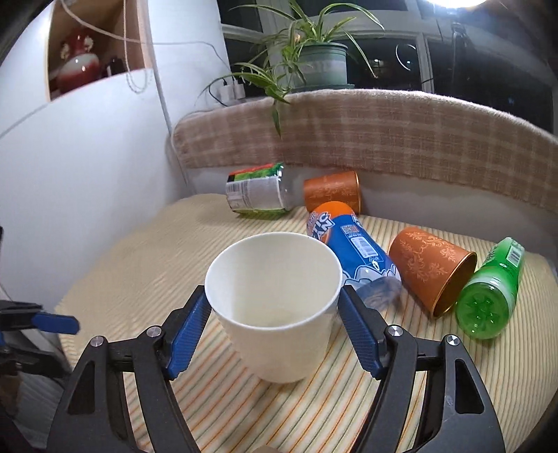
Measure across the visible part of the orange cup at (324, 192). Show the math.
Actual size ~ 8.4 cm
Edges: (303, 192), (360, 192)
Size in the image = 360 - 303 = 57 px
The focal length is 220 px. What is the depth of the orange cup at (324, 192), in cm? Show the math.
Distance = focal length * actual size / size in the image = 220 * 8.4 / 57 = 32.4 cm
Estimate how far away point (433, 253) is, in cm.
15.1
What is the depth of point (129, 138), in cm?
39.9
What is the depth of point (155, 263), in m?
0.30
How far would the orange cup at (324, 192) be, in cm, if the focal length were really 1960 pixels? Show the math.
Distance = focal length * actual size / size in the image = 1960 * 8.4 / 57 = 288.8 cm
